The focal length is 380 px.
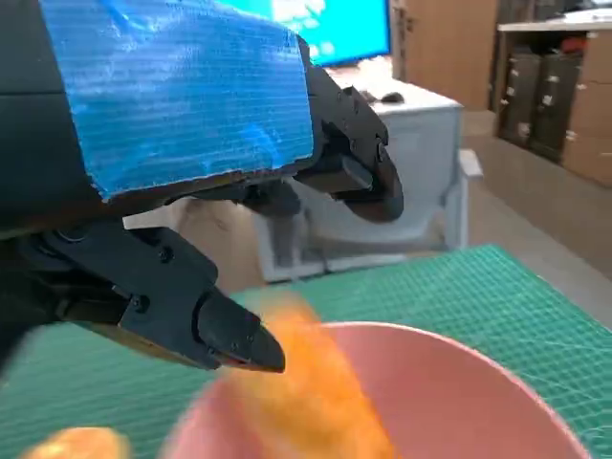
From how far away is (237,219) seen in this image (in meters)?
2.335

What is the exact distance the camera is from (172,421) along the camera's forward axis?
0.313 metres

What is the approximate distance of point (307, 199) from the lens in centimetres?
107.5

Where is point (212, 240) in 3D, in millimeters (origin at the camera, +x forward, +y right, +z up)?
(2116, -519, -49)

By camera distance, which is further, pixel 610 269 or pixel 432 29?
pixel 432 29

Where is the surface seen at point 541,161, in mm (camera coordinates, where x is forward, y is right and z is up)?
(2642, 1684, 503)

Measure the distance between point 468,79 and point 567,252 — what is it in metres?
2.663

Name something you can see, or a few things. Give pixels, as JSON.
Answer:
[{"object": "bread", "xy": [307, 383]}]

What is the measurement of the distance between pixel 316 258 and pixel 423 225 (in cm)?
61.3

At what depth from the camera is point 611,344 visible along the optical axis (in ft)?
1.089

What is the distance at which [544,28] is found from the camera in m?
2.429

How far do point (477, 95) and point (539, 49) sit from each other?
1.136 m

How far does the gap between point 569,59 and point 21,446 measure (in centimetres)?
295.9

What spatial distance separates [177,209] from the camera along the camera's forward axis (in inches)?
89.90

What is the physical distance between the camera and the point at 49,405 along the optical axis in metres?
0.342

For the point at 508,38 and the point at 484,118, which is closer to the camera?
the point at 508,38

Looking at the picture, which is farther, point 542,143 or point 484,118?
point 484,118

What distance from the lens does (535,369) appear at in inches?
12.54
